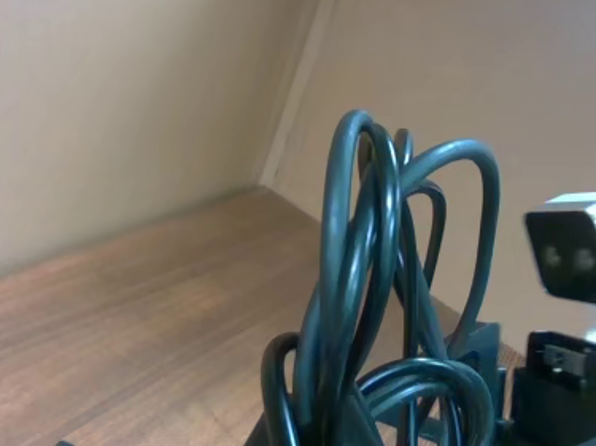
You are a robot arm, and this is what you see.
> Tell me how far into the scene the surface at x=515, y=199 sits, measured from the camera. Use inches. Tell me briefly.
About 31.2 in.
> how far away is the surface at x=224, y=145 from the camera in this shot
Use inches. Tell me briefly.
About 35.7 in.
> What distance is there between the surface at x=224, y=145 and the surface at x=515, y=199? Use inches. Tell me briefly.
Looks like 19.3 in.
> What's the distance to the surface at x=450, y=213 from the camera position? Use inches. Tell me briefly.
Its depth is about 33.8 in.
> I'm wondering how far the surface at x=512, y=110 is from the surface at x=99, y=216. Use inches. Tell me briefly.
I'd say 24.8 in.
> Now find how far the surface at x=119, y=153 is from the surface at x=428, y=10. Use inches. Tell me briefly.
It's about 20.3 in.
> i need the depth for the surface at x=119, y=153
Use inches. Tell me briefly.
Looks like 28.4 in.
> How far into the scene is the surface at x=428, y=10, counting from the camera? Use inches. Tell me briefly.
31.8 in from the camera.
